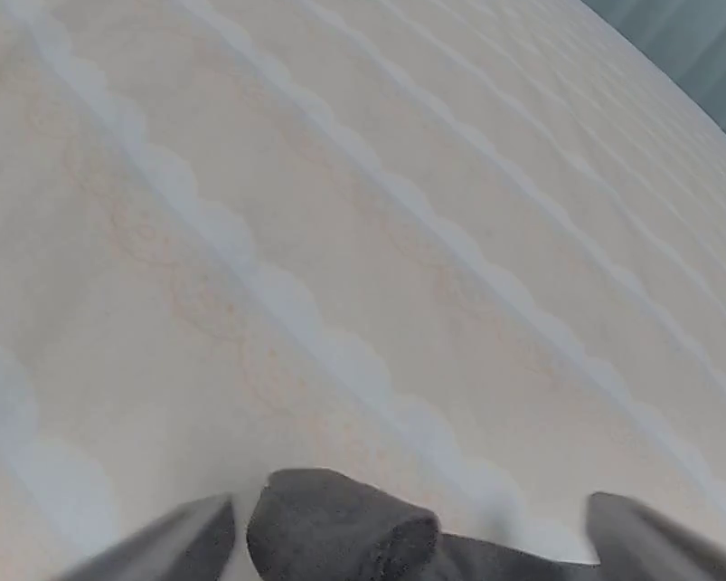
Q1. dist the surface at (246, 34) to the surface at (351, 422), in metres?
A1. 0.184 m

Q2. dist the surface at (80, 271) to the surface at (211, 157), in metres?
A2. 0.061 m

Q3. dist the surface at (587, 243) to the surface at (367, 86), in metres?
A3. 0.138 m

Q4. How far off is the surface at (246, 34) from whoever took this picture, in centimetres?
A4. 20.5 cm

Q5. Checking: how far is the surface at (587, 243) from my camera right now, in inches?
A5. 8.9 in

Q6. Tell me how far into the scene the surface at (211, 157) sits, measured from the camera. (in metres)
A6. 0.155 m

